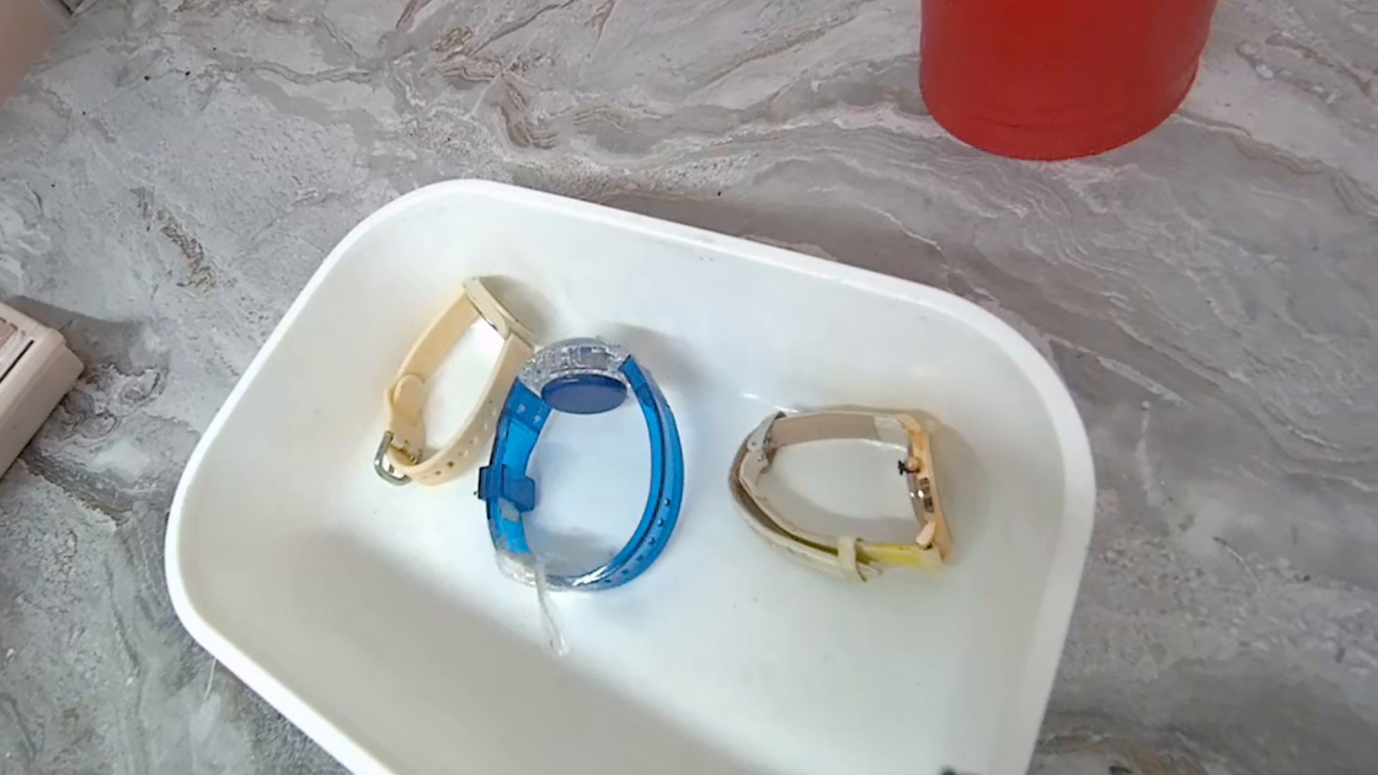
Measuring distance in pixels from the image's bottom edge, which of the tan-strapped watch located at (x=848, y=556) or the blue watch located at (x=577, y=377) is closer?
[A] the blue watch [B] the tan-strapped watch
B
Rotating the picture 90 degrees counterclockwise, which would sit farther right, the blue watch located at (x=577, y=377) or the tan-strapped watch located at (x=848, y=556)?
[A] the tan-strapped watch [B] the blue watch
A
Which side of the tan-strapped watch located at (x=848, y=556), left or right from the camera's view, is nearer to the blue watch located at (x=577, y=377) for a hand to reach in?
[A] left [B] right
A
